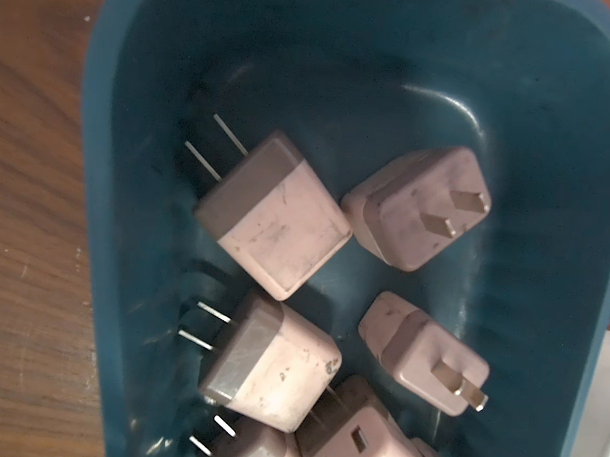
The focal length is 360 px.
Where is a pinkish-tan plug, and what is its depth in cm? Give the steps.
Position in the image: (414, 349)
Endpoints: (366, 312), (484, 404)
Size in the image = sqrt((484 - 366)^2 + (404 - 312)^2) = 150 px
True size ≈ 5.9 cm
Distance from the camera = focal length * true size / size in the image = 360 * 5.9 / 150 = 14.2 cm
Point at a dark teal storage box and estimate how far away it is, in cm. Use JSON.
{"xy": [382, 42], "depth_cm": 12.7}
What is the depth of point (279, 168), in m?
0.119
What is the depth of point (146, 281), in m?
0.102
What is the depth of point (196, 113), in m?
0.130
